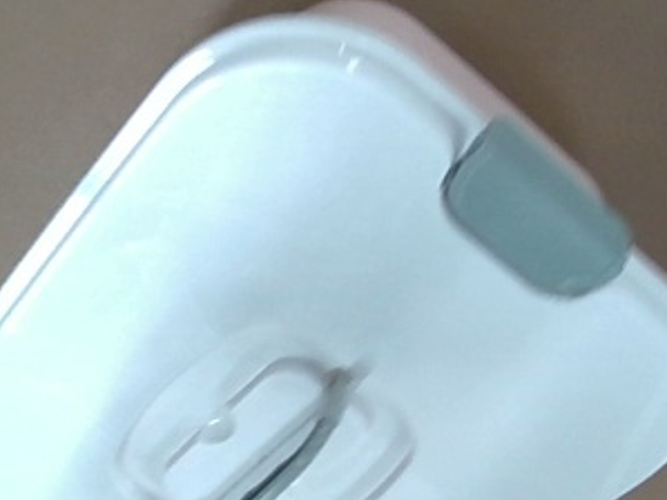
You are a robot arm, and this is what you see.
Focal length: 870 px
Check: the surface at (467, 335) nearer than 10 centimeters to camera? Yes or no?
No
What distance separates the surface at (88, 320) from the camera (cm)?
Approximately 33.0 centimeters
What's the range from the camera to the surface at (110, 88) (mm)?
Approximately 449 millimeters
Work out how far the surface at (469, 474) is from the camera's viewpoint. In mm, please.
Approximately 340 millimeters
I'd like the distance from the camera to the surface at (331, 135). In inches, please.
Approximately 10.7 inches
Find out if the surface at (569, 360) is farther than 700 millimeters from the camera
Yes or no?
No
